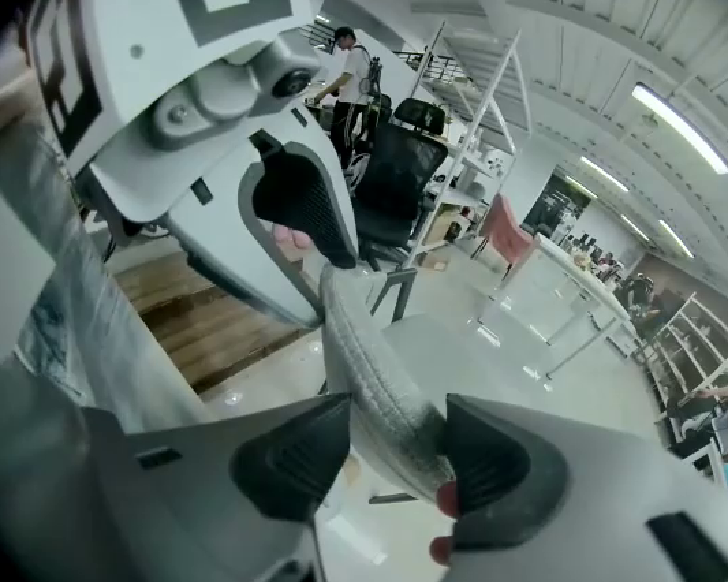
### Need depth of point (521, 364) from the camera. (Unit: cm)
Maybe 127.9 cm.

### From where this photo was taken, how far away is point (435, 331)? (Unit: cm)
That's 62.1 cm.

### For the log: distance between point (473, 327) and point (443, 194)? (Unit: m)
Best guess: 1.058 m.

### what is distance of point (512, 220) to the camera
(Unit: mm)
Close to 2119 mm.

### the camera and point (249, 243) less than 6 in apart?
yes

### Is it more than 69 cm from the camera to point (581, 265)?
yes

